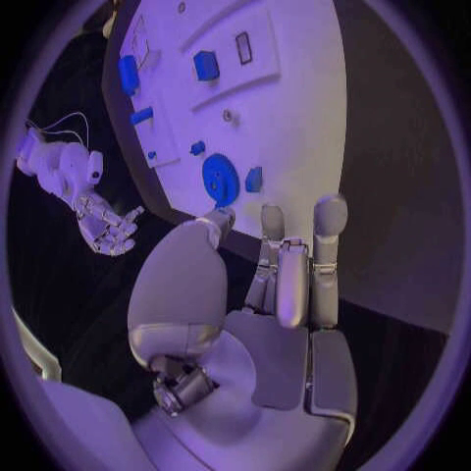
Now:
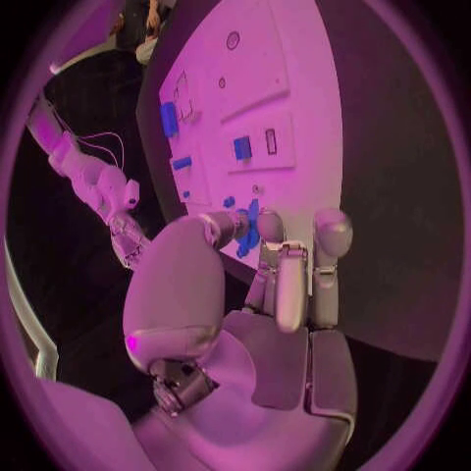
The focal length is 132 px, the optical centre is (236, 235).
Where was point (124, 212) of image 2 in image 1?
[89, 190]
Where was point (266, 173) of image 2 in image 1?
[240, 93]
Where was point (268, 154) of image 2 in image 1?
[241, 65]
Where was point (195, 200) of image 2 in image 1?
[163, 161]
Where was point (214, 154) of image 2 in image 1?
[176, 93]
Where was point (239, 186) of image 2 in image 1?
[208, 123]
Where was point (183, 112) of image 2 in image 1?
[141, 58]
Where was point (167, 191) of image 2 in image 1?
[137, 162]
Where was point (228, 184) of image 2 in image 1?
[194, 125]
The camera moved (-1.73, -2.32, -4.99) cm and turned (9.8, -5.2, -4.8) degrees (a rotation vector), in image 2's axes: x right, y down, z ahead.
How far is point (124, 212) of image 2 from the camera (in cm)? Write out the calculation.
Same point in image 1: (89, 190)
Lens distortion: too large to triangulate
Depth by eye ≈ 26.0 cm
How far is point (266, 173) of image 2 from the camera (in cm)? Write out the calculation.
Same point in image 1: (240, 93)
Lens distortion: too large to triangulate
Depth by eye ≈ 16.3 cm
